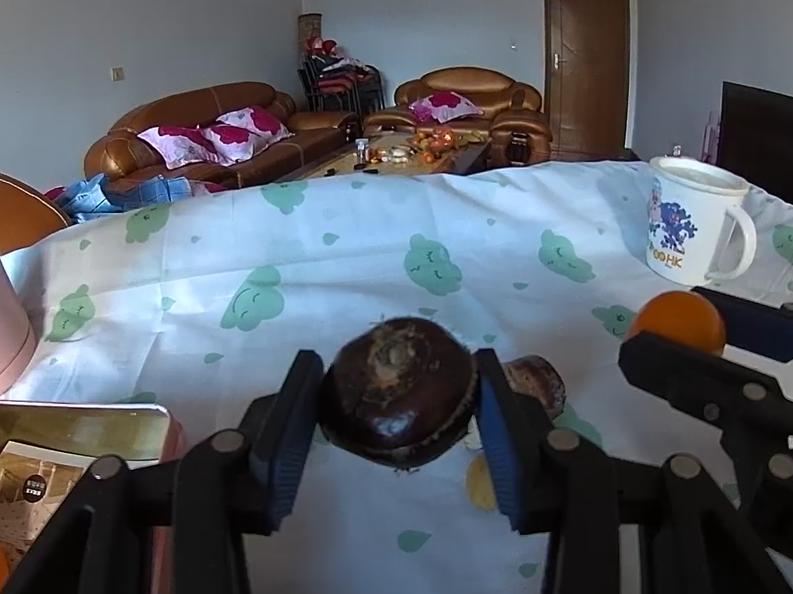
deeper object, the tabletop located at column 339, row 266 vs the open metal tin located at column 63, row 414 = tabletop
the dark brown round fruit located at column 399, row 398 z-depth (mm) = 98
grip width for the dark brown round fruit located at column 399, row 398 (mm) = 39
